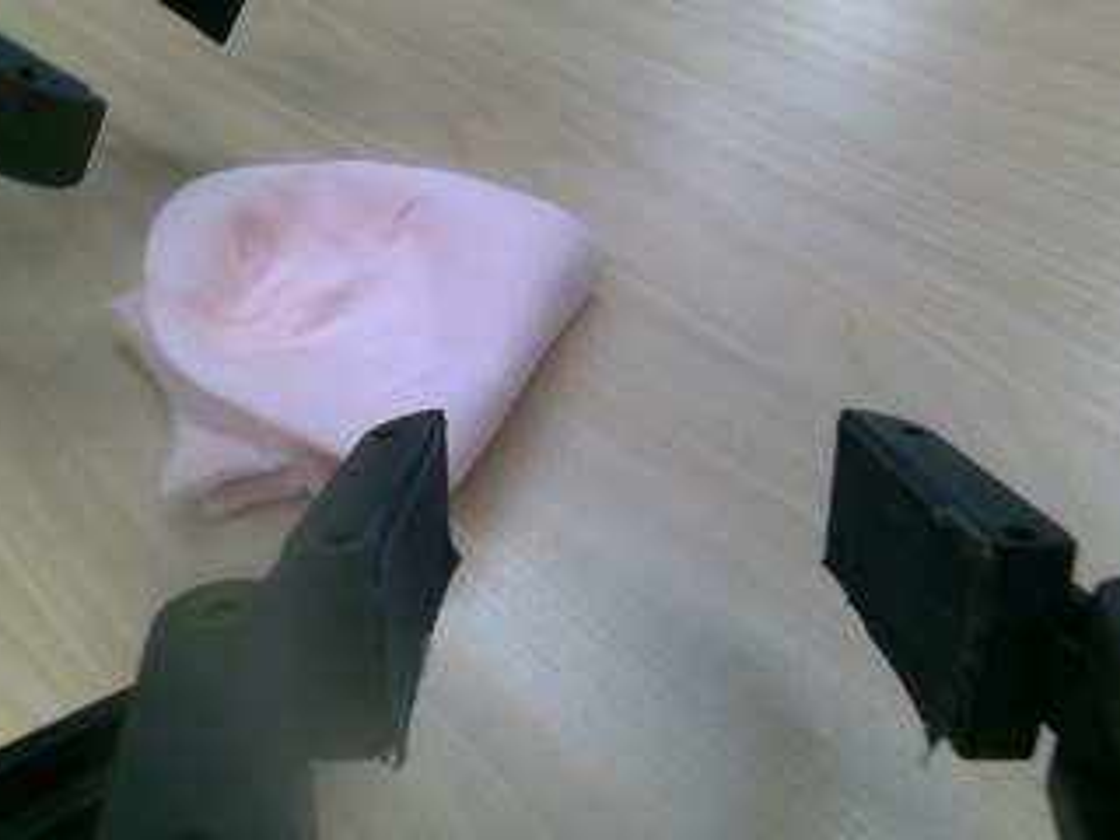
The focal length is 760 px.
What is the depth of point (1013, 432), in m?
0.159
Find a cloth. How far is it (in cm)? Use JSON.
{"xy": [358, 295], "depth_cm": 17.4}
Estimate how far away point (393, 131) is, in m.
0.238
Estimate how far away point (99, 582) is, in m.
0.147
